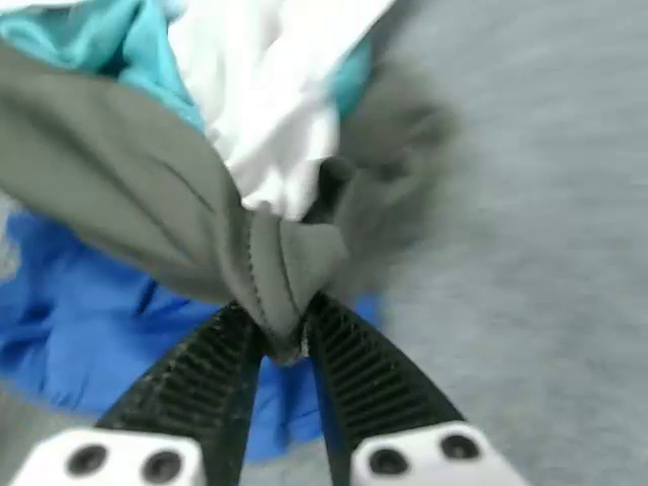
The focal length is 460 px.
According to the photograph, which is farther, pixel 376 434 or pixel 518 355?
pixel 518 355

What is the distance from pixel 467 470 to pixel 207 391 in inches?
1.97

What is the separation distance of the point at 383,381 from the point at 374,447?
0.071ft

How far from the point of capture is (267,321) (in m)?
0.119

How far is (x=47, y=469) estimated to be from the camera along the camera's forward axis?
7.0cm

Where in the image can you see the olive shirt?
(133, 203)

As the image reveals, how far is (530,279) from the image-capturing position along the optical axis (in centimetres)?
30.5

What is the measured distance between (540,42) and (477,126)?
6.8cm

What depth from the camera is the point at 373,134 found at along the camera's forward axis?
28.0 centimetres

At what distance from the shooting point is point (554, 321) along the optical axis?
0.308 m

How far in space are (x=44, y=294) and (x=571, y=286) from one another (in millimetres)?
326

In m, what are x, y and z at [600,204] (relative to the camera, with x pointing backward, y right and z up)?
(-0.306, 0.187, 0.022)

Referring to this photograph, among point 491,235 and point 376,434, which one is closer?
point 376,434

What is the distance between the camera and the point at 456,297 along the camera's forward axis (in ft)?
0.987

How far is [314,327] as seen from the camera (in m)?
0.117

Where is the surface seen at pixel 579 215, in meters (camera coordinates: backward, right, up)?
(-0.305, 0.173, 0.014)

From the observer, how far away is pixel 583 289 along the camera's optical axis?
308mm

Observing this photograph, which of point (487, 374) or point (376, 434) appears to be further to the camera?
point (487, 374)
